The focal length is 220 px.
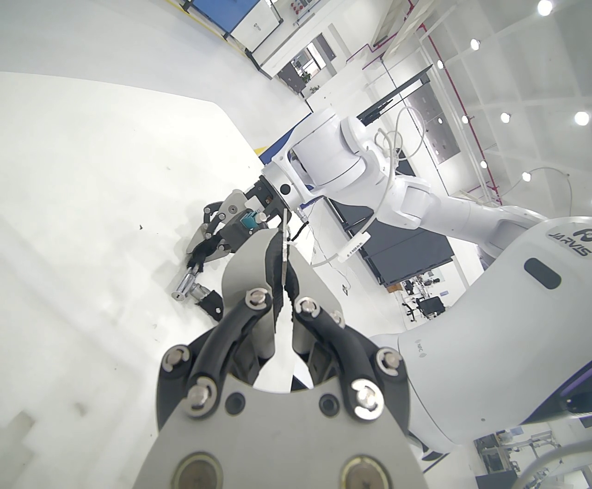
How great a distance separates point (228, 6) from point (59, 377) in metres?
5.31

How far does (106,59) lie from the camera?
1293 millimetres

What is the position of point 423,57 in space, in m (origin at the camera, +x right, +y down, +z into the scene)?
(3.360, -4.550, 4.901)

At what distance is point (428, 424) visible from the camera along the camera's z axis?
1.158 ft

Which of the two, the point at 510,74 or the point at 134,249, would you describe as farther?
the point at 510,74

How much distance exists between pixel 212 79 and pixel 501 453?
681.6 cm

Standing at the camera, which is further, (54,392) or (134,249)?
(134,249)

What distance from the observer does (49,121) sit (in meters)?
0.25

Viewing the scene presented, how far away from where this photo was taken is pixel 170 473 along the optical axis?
1.79 inches

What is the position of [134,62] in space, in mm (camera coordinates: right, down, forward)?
(-1096, -1365, 1514)

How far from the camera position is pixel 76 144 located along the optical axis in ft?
0.87

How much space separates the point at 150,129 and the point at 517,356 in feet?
2.32

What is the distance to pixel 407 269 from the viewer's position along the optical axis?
4311 mm

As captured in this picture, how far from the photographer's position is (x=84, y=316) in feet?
0.64

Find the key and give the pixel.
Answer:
[284, 232]

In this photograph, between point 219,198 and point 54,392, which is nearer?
point 54,392

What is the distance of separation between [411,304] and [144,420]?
6.02 m

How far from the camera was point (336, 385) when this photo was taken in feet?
0.21
